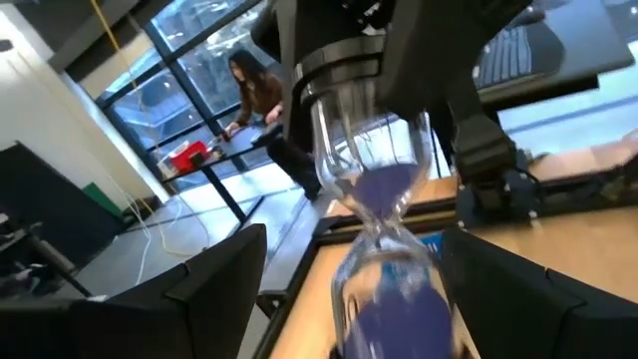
front-most of the spot at pixel [99, 201], the spot at pixel [79, 285]: The spot at pixel [79, 285]
farther from lens, the spot at pixel [214, 104] or the spot at pixel [540, 158]: The spot at pixel [214, 104]
the spot at pixel [254, 215] range from camera: 3.15 meters
range to the spot at pixel [193, 87]: 4.01 meters
